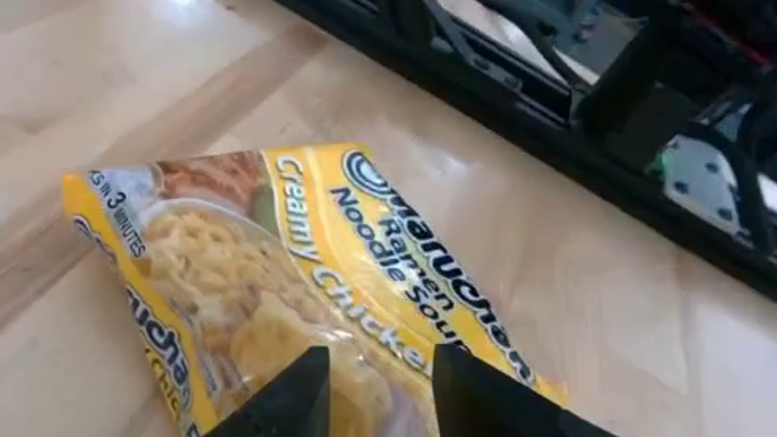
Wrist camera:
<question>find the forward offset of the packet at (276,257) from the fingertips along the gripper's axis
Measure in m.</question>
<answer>0.038</answer>
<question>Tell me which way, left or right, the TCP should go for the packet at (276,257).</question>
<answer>left</answer>
